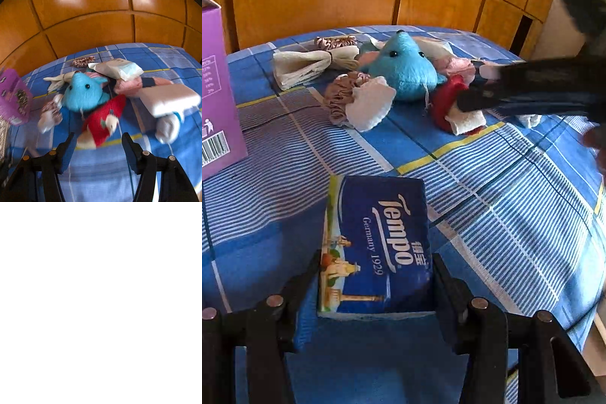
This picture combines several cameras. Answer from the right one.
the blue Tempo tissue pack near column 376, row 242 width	4.9 cm.
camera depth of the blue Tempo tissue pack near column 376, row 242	10.1 cm.
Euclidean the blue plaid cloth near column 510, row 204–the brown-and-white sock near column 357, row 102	13.9 cm.
